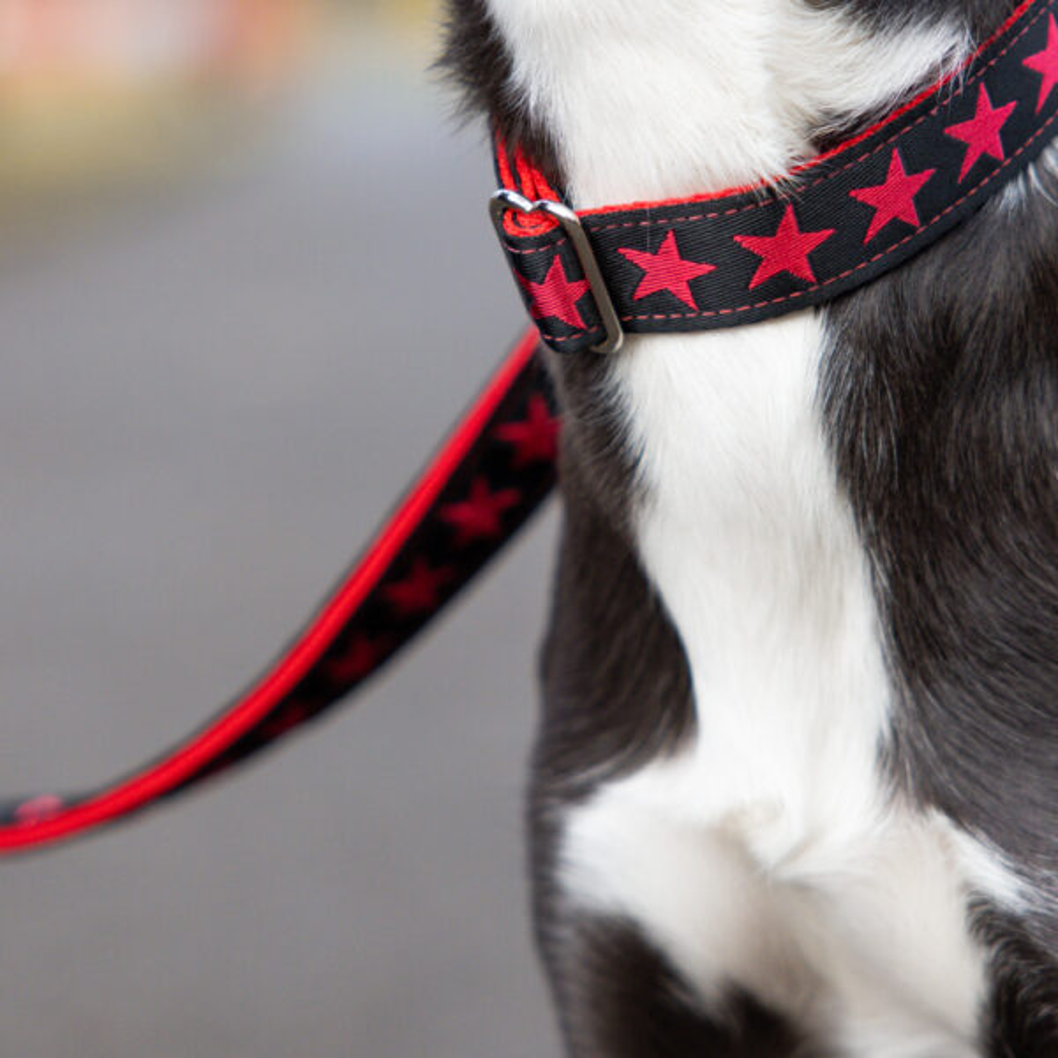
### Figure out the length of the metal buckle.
4.6 centimetres

